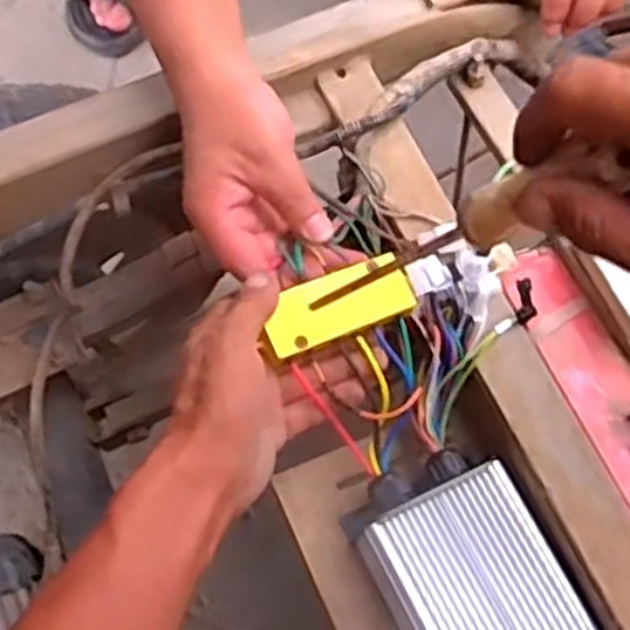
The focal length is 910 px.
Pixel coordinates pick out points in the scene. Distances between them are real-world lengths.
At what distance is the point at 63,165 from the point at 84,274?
22.7cm

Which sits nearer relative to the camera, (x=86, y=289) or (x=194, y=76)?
(x=194, y=76)

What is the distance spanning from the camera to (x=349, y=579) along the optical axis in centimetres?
55.1

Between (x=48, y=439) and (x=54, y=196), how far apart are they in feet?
0.69

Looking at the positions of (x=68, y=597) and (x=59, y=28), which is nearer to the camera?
(x=68, y=597)

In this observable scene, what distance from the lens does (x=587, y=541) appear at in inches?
20.00

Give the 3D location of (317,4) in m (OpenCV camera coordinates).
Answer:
(0.005, -0.401, 1.202)

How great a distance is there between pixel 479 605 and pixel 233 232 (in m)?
0.26

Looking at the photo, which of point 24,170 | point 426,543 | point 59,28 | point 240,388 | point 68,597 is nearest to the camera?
point 68,597

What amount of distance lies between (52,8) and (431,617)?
1012mm

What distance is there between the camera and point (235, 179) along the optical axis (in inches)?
21.20

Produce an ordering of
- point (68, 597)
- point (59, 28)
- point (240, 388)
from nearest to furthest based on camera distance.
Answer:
point (68, 597), point (240, 388), point (59, 28)

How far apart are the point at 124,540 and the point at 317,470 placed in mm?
212

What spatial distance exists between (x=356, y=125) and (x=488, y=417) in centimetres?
21.0

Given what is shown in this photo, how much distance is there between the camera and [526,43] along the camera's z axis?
2.347 feet

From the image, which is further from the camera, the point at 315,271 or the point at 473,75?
the point at 473,75

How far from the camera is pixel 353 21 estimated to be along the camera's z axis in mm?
638

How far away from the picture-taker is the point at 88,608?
0.37 m

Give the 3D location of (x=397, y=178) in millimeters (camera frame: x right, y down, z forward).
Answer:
(55, -90, 609)

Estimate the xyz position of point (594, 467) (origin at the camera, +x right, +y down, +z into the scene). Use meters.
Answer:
(0.165, 0.090, 0.528)

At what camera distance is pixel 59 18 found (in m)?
1.23

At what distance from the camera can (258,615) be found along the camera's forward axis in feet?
3.21

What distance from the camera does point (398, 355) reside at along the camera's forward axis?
55.4 centimetres
